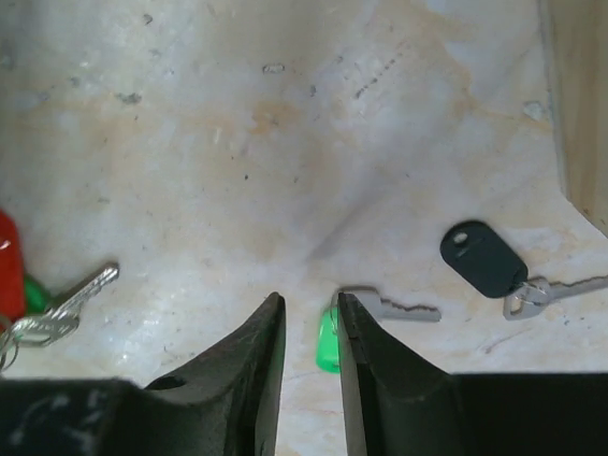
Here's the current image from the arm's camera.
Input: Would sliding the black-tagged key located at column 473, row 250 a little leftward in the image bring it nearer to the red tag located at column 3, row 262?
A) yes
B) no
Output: A) yes
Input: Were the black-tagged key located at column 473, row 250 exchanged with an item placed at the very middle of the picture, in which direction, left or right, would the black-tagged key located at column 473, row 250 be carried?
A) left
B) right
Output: A) left
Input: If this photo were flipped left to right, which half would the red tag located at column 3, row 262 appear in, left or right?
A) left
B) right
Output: B) right
